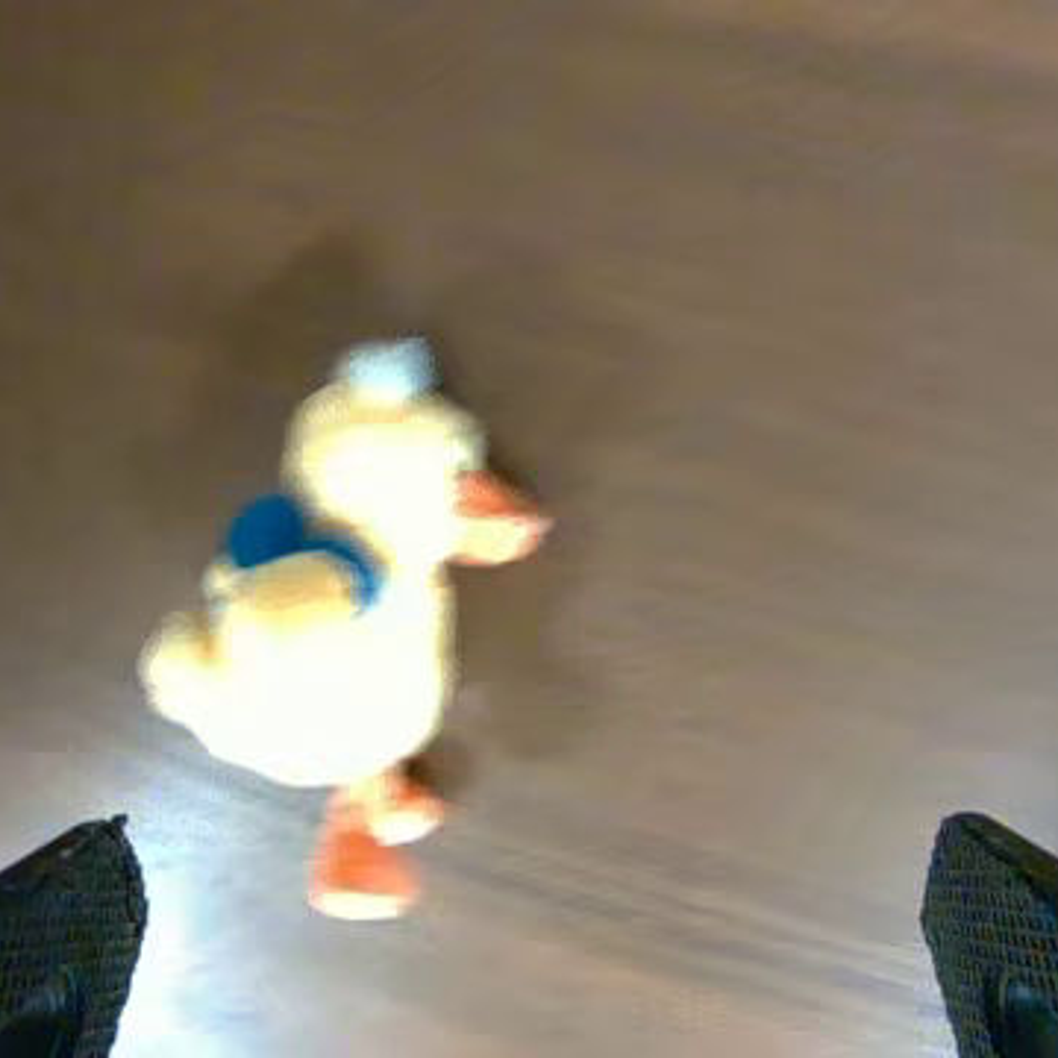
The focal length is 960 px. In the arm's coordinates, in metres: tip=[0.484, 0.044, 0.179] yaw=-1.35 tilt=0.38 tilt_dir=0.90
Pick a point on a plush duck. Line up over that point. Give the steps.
Plush duck: at (298, 671)
Where the gripper would land: (698, 548)
Gap right in the picture ≈ -0.086 m
Gap up in the picture ≈ -0.022 m
Picture right, in the arm's axes = (cos(yaw), sin(yaw)) = (cos(-1.35), sin(-1.35)) = (0.219, -0.976)
Picture up, in the arm's axes = (-sin(yaw), cos(yaw)) = (0.976, 0.219)
Move = gap right × picture right + gap up × picture up = -0.086 × (0.219, -0.976) + (-0.022) × (0.976, 0.219) = (-0.040, 0.079) m
Goal = tip + move = (0.484, 0.044) + (-0.040, 0.079) = (0.444, 0.123) m
Distance to move = √((-0.040)² + 0.079²) = 0.089 m
Lined up already (within 0.02 m)? 0.089 ≥ 0.02, so no
